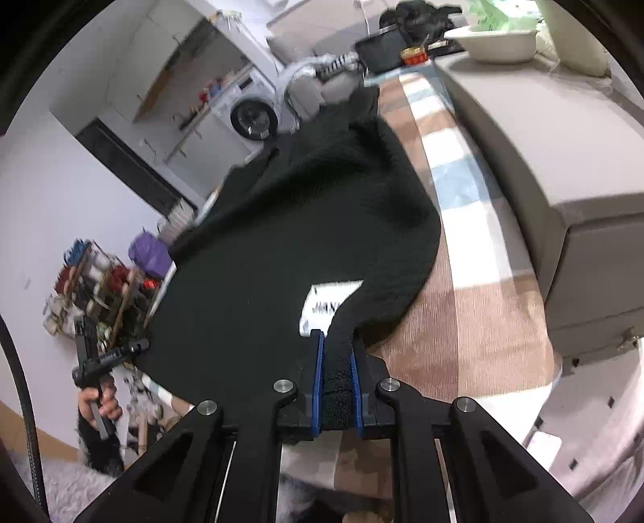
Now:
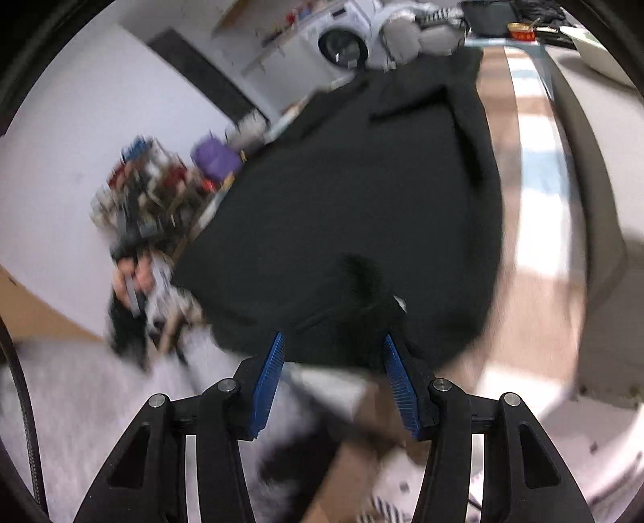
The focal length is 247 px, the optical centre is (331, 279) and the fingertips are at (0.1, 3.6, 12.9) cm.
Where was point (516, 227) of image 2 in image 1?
[443, 251]
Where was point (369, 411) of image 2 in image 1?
[351, 477]
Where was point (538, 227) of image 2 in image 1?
[466, 241]
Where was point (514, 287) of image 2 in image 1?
[459, 310]
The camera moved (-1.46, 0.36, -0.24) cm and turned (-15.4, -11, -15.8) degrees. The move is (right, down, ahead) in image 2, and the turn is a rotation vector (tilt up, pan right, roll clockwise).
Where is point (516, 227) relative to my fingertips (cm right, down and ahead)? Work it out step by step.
In image 1: (443, 251)
Lens distortion: too large to triangulate
Estimated depth ≈ 12.8 cm
Right of the camera ≈ 12.4 cm
Down from the camera ≈ -3.5 cm
From the fingertips = (right, down, depth) - fingertips = (12.4, -3.5, 12.8) - (0.1, 3.6, 12.9) = (12.3, -7.1, -0.1) cm
Between the fingers? no
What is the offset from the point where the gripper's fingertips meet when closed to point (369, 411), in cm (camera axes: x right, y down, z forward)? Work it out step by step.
In image 1: (351, 477)
Lens distortion: too large to triangulate
Estimated depth ≈ 13.2 cm
Right of the camera ≈ 2.3 cm
Down from the camera ≈ 8.0 cm
From the fingertips = (right, down, depth) - fingertips = (2.3, 8.0, 13.2) - (0.1, 3.6, 12.9) = (2.2, 4.4, 0.3) cm
Between the fingers? no
